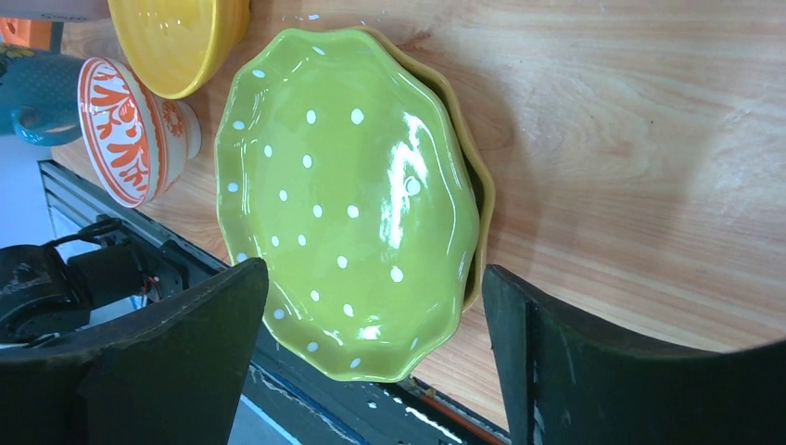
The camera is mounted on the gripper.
Q: Would the blue cup have to move leftward in the picture to reach its centre?
A: No.
Q: Does a leftward nudge carry the blue cup toward the centre or away from the centre of the image?
A: Away from the centre.
